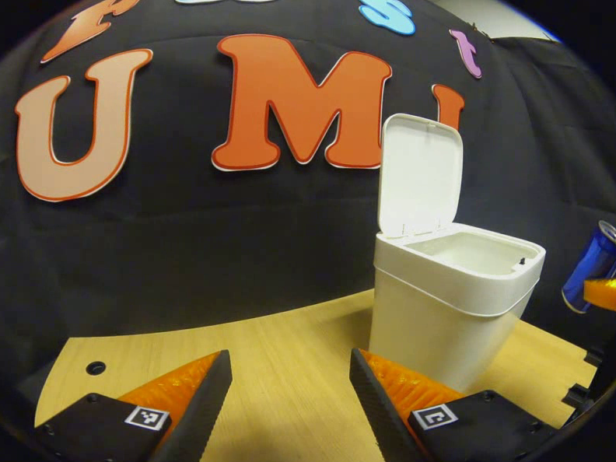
Prompt: Who's closer to the camera, the surface at (382, 168) or the surface at (363, 191)? Return JSON.
Response: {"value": "surface at (382, 168)"}

Prompt: Who's closer to the camera, the surface at (330, 215) or the surface at (250, 382)? Return JSON.
Response: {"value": "surface at (250, 382)"}

Prompt: How far away does the surface at (302, 373) sit from the point where this was shot? I need it in cm. Return JSON.
Response: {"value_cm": 38.7}

Prompt: Compute the depth of the surface at (204, 68) in camera coordinates. I need it in cm. Return JSON.
Response: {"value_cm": 32.6}

Prompt: Guess how far the surface at (453, 155) is from the lens. I need it in cm. Return JSON.
Response: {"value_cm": 38.2}

